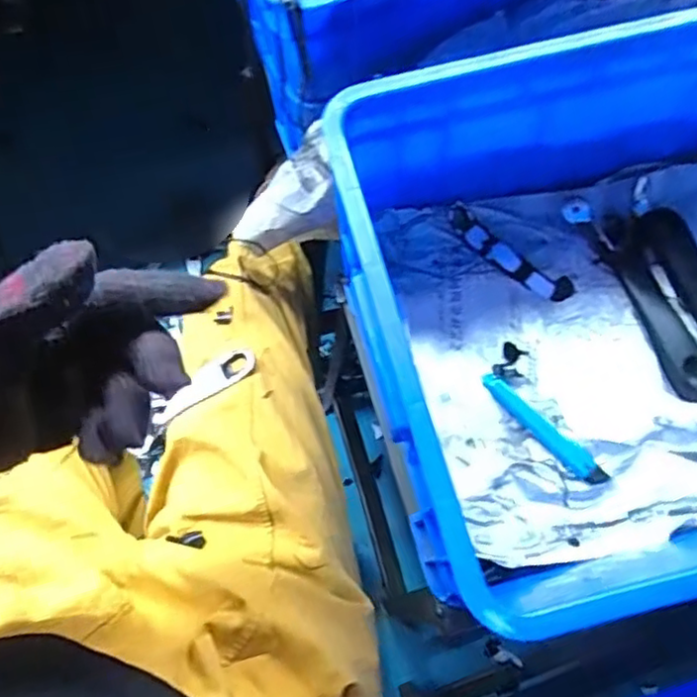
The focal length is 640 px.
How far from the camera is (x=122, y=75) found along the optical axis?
3.539 feet

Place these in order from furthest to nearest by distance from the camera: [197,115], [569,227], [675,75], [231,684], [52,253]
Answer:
[197,115] > [569,227] > [675,75] > [231,684] > [52,253]

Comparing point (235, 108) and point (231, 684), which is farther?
point (235, 108)

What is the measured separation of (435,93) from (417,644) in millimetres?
855

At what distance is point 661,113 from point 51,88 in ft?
2.905

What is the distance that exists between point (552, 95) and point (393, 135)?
12.2 cm

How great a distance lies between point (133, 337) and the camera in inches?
12.55

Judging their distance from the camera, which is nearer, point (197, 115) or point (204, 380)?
point (204, 380)

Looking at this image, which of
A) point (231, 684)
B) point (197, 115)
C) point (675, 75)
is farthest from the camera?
point (197, 115)

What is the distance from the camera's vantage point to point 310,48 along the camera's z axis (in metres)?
0.462

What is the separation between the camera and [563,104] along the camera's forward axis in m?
0.481

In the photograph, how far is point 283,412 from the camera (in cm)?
52.8

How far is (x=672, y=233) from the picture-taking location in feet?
1.940

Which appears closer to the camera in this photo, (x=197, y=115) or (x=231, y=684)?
(x=231, y=684)

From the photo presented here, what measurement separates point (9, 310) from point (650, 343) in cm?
50.7

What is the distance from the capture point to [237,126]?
128.8 cm

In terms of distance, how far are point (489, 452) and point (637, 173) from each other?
29.4cm

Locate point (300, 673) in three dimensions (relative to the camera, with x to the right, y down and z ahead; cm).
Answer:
(-3.1, 20.9, 41.4)

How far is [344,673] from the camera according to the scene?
0.411 meters

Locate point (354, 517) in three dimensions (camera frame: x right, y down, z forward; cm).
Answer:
(1.0, 27.3, 103.8)

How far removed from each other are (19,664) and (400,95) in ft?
1.380

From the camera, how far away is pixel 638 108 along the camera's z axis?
0.505 metres

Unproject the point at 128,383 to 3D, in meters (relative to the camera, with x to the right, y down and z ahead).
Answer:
(-0.108, 0.017, 0.316)
